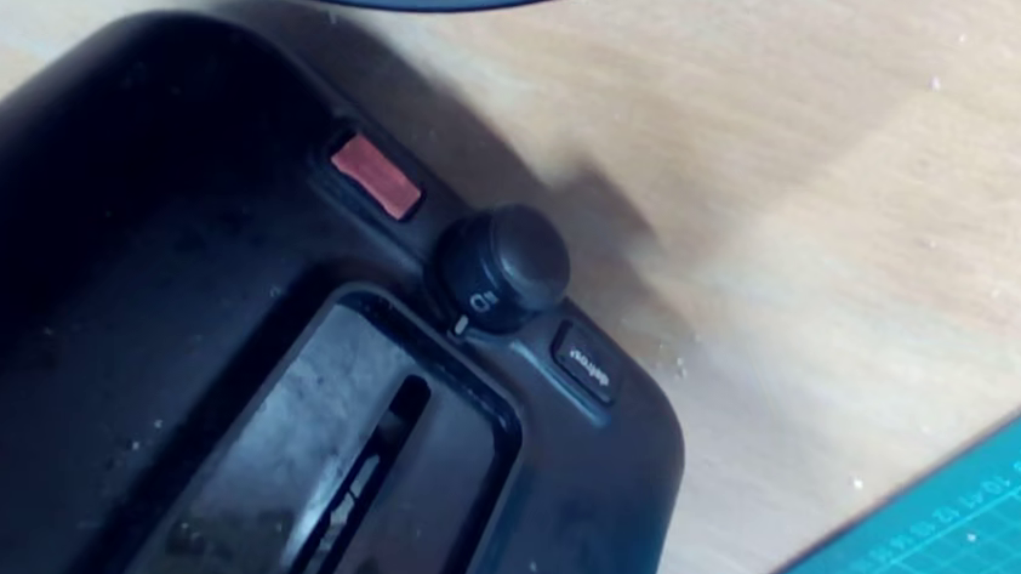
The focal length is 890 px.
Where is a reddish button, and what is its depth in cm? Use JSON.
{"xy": [376, 175], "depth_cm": 26.7}
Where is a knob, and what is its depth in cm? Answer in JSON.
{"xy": [500, 270], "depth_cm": 26.5}
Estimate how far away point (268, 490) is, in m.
0.209
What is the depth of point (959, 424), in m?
0.351
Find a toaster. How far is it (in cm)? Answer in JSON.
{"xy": [74, 165], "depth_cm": 21.5}
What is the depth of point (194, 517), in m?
0.195
